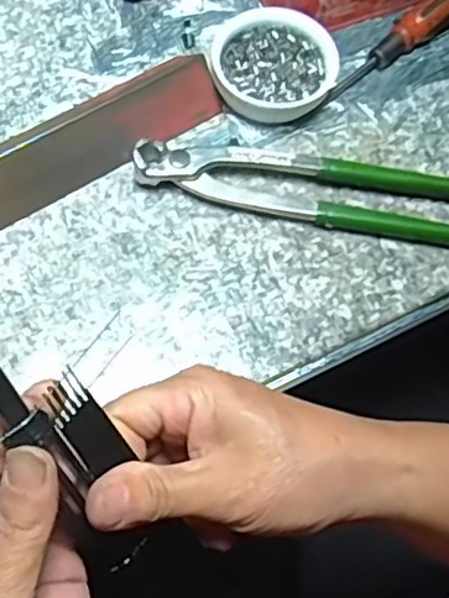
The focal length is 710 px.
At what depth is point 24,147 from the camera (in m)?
0.375

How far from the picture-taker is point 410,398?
100.7 cm

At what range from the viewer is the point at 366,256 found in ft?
1.297

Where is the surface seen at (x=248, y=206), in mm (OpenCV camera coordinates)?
(13, -51, 396)

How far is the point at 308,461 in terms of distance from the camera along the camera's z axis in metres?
0.275

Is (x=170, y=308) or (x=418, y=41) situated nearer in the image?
(x=170, y=308)

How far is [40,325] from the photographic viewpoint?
35.6cm

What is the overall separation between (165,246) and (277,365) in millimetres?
87

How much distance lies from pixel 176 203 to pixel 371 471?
18.5 centimetres

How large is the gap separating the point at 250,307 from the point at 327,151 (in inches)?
4.48

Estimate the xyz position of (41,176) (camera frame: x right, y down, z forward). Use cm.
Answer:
(-10.0, -6.8, 38.2)

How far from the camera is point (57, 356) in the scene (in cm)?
35.0

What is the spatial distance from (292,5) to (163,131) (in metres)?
0.114

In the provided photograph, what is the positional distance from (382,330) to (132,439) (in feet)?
0.510

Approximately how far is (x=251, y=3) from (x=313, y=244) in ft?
0.594

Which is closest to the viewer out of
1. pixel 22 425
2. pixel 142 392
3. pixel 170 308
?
pixel 22 425

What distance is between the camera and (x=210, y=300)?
0.373 m

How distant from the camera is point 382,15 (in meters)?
0.466

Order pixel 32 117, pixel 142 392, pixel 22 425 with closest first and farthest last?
pixel 22 425, pixel 142 392, pixel 32 117

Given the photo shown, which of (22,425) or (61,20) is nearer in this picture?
(22,425)

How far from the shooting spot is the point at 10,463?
0.234 metres

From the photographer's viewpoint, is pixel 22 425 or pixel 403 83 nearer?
pixel 22 425

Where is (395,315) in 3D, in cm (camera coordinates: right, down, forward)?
(8.9, 0.8, 38.3)
